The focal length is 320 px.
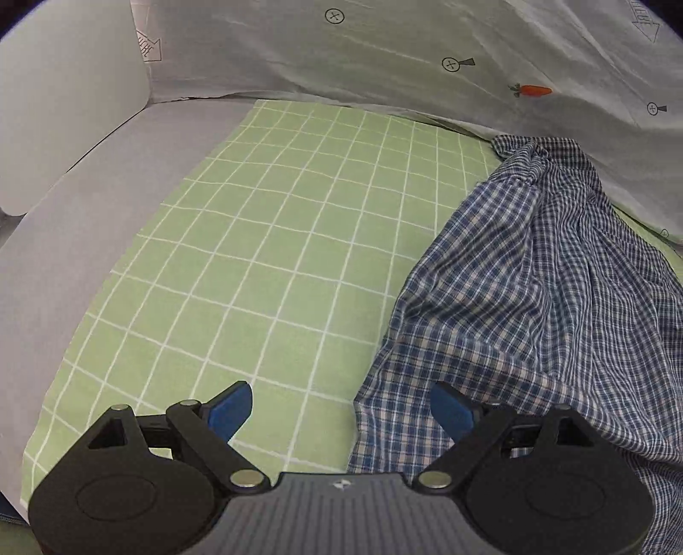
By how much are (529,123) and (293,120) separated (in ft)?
1.295

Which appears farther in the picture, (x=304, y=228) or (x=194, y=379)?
(x=304, y=228)

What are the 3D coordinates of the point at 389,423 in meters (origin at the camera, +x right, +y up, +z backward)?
(0.032, -0.075, -0.204)

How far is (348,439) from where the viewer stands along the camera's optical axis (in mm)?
201

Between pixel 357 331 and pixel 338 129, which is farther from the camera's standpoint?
pixel 338 129

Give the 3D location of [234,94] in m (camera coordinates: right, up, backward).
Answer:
(-0.193, 0.391, -0.457)

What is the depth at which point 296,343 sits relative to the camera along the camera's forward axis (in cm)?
23.3

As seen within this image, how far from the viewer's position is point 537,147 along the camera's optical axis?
41.0cm

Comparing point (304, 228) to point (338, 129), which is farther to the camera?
point (338, 129)

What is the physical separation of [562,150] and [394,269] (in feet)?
1.383

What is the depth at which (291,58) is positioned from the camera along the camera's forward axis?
15.61 inches

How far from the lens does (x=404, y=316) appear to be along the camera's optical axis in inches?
8.46

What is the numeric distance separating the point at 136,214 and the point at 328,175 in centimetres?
22.2

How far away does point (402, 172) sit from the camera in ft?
1.172

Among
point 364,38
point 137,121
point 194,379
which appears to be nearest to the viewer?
point 194,379

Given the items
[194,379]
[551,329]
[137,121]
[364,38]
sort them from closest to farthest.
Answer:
[194,379] → [551,329] → [364,38] → [137,121]

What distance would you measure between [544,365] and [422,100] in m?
0.433

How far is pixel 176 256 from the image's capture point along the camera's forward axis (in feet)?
0.865

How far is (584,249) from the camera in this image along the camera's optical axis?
32.1 cm

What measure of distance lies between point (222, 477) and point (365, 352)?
0.179 m

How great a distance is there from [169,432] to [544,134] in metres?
0.635

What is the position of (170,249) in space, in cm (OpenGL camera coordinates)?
(-16.1, 5.9, -26.8)

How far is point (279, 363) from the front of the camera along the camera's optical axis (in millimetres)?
224
